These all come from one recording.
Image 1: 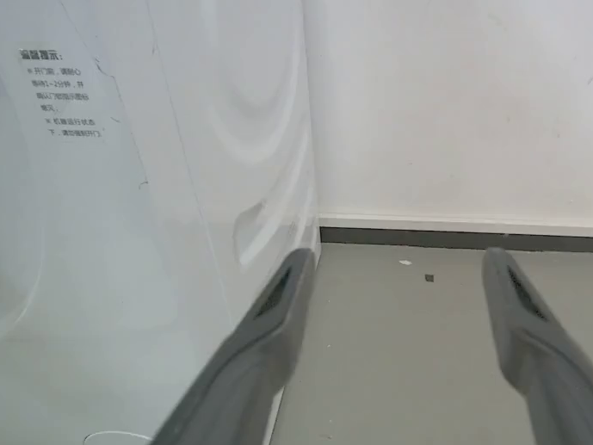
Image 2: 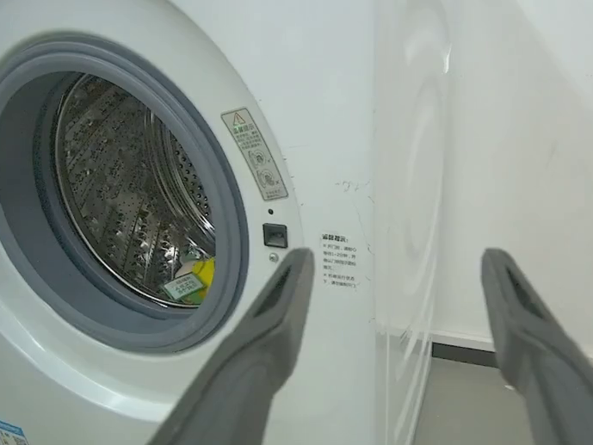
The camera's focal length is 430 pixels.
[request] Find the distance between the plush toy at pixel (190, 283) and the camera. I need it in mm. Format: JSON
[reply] {"estimate_mm": 662}
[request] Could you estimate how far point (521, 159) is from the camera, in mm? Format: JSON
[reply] {"estimate_mm": 727}
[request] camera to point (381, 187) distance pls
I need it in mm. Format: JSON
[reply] {"estimate_mm": 336}
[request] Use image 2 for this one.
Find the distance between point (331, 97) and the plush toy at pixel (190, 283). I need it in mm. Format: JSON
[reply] {"estimate_mm": 429}
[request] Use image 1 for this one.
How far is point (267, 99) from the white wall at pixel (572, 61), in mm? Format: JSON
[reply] {"estimate_mm": 502}
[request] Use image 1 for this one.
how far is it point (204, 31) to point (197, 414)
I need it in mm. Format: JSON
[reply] {"estimate_mm": 328}
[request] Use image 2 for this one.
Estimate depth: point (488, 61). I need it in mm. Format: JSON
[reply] {"estimate_mm": 710}
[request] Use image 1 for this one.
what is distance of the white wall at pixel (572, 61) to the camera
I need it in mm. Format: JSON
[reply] {"estimate_mm": 617}
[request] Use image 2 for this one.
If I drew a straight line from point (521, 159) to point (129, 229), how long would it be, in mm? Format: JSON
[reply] {"estimate_mm": 662}
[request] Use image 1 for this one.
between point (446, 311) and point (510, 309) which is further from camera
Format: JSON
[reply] {"estimate": "point (446, 311)"}
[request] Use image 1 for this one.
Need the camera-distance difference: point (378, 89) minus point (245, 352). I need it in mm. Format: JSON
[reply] {"estimate_mm": 638}
